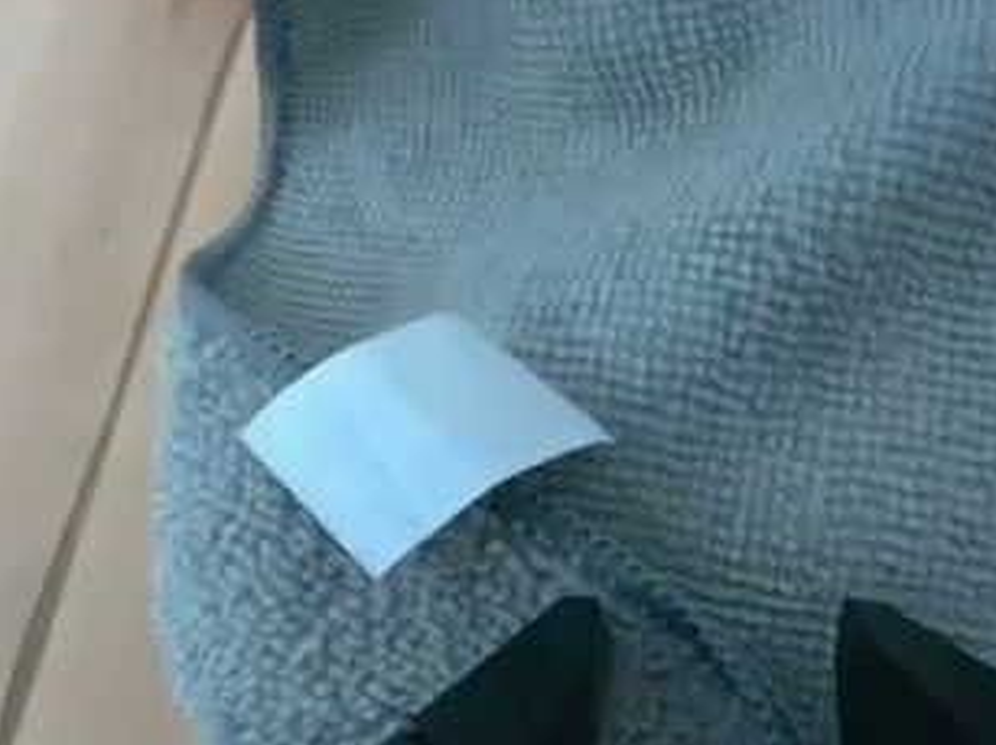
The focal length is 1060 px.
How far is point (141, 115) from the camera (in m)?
0.18
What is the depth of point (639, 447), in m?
0.12
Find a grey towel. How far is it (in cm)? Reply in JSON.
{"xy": [880, 287], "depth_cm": 12.4}
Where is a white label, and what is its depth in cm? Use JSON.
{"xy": [415, 434], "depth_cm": 11.6}
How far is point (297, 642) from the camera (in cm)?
12.1
